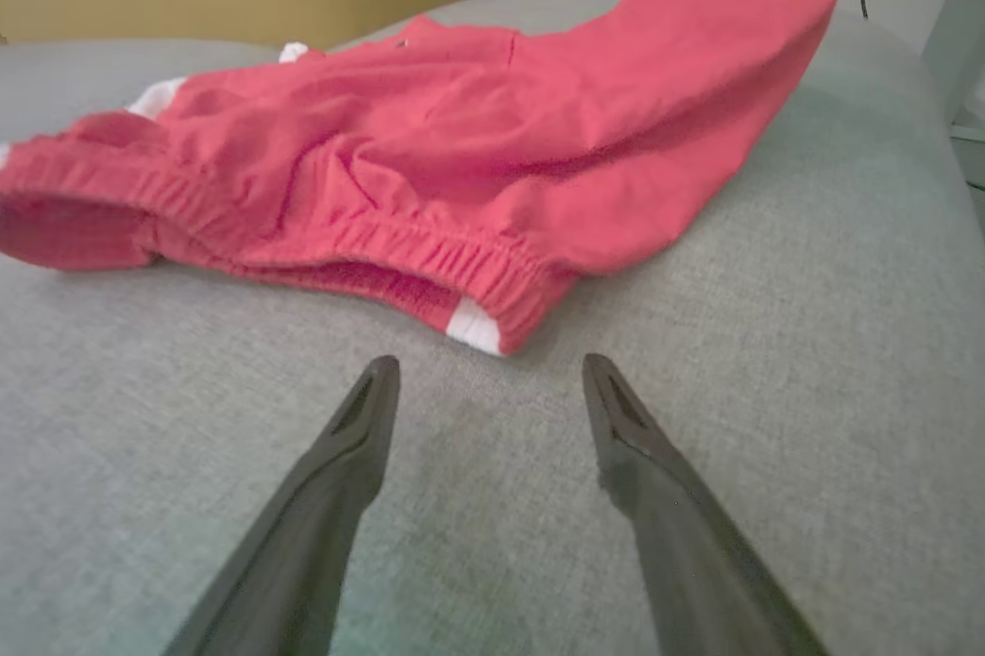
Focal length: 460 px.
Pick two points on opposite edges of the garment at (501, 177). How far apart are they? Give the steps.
Actual size ~ 27.6 cm
Endpoints: (29, 263), (763, 131)
Size in pixels = sqrt((763 - 29)**2 + (263 - 131)**2) = 746 px
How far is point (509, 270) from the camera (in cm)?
11.5
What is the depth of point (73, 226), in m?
0.153
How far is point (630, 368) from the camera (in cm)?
12.7
